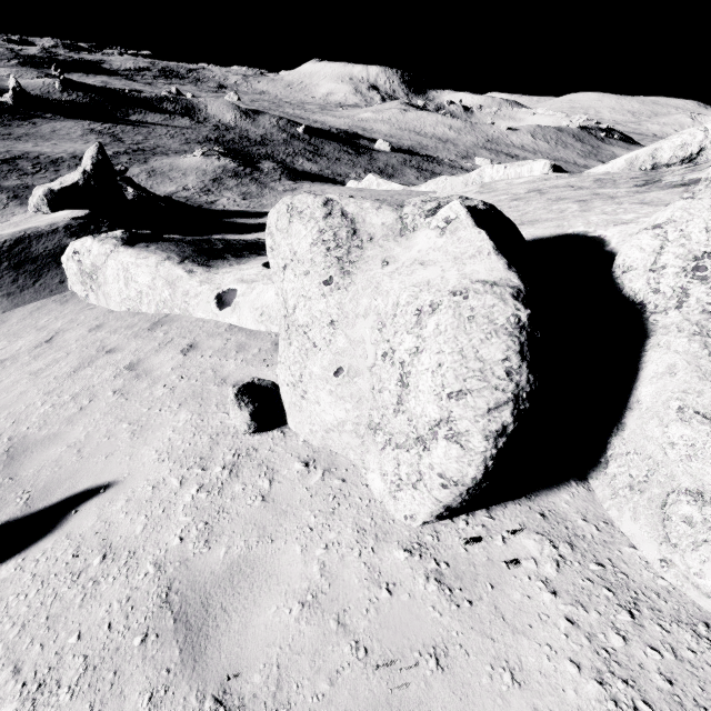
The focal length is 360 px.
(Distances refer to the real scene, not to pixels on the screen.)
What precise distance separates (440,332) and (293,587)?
2.07 m

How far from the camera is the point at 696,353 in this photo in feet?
8.05

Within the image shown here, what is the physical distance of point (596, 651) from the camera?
1.91 metres

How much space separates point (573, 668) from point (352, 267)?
295cm

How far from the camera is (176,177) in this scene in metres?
42.1

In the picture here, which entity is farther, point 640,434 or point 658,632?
point 640,434

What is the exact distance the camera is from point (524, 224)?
469 centimetres

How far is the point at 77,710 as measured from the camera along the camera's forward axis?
85.4 inches

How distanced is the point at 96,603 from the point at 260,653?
1.51 metres

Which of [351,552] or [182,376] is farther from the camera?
[182,376]

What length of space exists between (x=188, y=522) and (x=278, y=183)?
156 ft

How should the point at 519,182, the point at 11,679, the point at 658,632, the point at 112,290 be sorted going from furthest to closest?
the point at 112,290
the point at 519,182
the point at 11,679
the point at 658,632

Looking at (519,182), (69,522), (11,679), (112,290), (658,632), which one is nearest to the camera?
(658,632)

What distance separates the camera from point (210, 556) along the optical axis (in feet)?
9.52

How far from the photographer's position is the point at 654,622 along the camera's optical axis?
6.45 ft

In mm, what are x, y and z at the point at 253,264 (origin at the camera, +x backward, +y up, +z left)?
(-9492, 2418, 2714)

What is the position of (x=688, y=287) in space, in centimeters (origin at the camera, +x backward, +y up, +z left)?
(-276, 53, -258)

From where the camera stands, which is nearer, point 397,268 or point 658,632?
point 658,632

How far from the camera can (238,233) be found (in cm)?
1961

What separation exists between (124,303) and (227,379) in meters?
6.94

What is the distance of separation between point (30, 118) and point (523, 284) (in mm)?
95847

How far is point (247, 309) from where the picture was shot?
298 inches

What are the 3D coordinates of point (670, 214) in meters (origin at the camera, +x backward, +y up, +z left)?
(-2.95, 1.17, -2.61)
